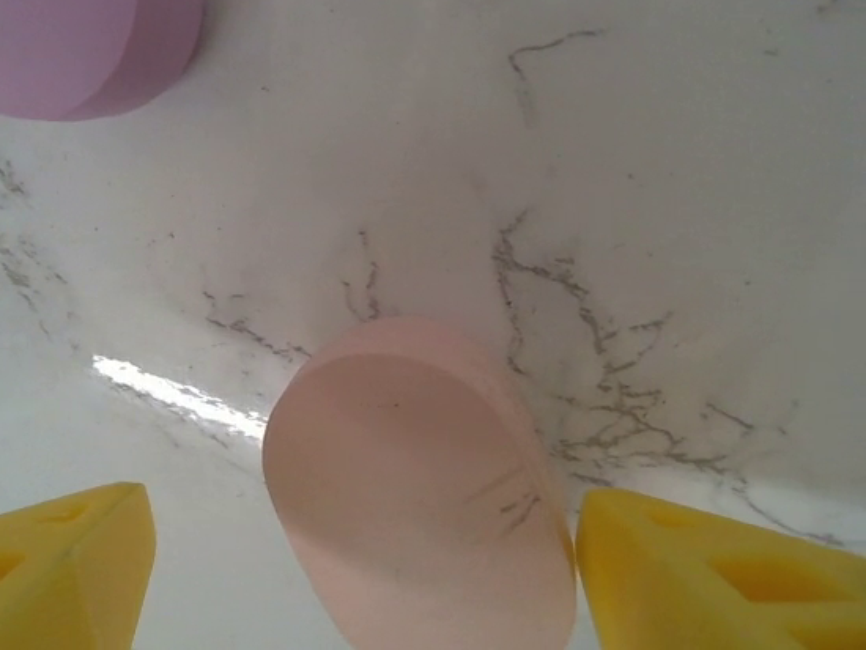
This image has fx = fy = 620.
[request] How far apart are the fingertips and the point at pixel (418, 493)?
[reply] 0.008 m
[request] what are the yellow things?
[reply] they look like the two fingers of the gripper.
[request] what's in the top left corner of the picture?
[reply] it's a smooth purple object with a curved edge, only partly in view.
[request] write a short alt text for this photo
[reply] a robot gripper hovers around a rounded object on a marble-patterned surface, with another object nearby.
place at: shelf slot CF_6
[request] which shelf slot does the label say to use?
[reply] slot CF_6
